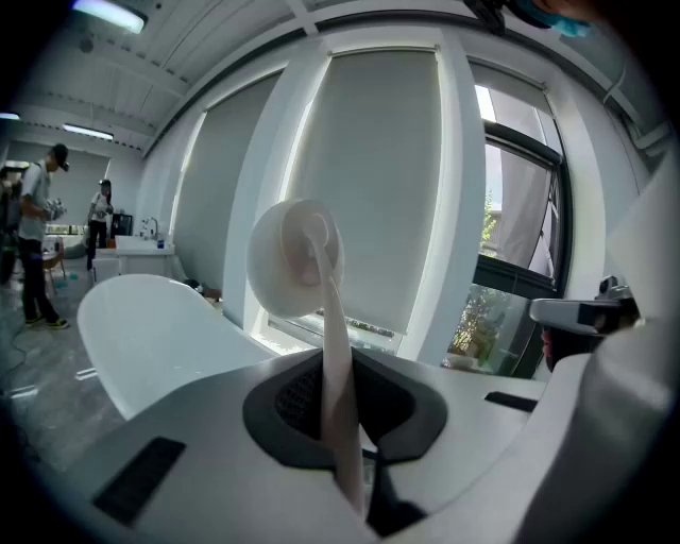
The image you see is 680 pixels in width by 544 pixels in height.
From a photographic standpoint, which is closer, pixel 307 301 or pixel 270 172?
pixel 307 301

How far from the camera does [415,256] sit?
72.0 centimetres

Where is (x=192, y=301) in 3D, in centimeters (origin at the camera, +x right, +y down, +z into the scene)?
(-95.9, 19.6, 82.8)

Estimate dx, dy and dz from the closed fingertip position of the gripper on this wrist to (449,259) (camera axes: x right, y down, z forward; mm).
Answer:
(383, -94, 395)

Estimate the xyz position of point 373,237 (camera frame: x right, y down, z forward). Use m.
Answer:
(0.165, -0.166, 0.767)

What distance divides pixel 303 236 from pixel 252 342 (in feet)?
2.790

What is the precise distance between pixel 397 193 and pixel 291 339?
109.0cm

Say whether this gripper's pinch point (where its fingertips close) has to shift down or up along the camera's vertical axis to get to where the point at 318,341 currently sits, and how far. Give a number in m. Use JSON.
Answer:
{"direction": "down", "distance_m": 0.410}

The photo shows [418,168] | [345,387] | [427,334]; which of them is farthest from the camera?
[418,168]

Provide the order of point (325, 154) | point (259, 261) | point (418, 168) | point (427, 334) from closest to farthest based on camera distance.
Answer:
1. point (259, 261)
2. point (427, 334)
3. point (418, 168)
4. point (325, 154)

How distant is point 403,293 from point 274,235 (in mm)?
729

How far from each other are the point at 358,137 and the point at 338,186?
0.316m

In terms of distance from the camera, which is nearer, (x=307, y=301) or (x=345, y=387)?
(x=345, y=387)

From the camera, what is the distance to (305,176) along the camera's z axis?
33.14 inches

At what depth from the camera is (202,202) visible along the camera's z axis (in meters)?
1.205

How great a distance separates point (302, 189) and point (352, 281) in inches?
23.23

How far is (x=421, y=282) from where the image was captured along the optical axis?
0.721 meters

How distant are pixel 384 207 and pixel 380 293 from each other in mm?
425

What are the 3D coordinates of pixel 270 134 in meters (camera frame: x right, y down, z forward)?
(-0.390, -0.774, 0.703)

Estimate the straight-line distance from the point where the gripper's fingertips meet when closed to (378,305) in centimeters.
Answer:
71.4

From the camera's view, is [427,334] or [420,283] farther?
[420,283]

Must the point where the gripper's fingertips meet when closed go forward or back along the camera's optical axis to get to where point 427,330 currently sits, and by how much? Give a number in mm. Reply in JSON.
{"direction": "forward", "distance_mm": 439}

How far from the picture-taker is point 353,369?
0.087 meters

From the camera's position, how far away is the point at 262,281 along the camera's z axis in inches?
5.08

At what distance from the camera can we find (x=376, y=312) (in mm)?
794

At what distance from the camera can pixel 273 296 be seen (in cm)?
12.8

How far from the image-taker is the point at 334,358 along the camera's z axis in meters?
0.088
